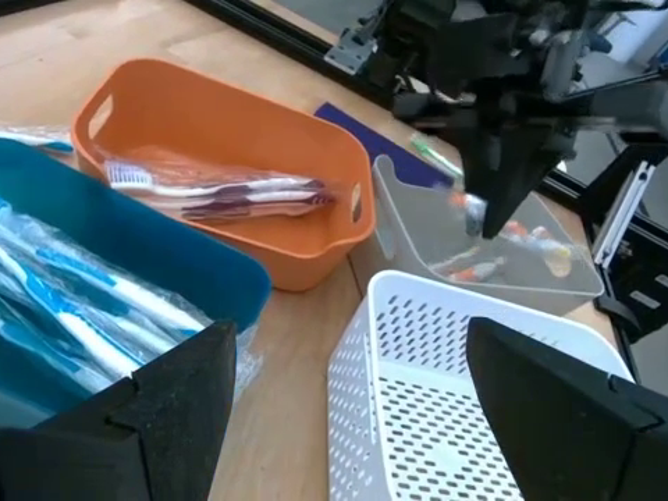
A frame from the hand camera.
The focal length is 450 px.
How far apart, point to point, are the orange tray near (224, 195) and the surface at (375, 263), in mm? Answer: 128 mm
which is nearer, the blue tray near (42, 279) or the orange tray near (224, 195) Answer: The blue tray
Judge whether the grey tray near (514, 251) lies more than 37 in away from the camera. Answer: No
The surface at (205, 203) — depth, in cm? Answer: 33.2 cm
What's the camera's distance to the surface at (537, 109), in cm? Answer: 29.2 cm
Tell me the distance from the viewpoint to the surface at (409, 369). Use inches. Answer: 13.0 in
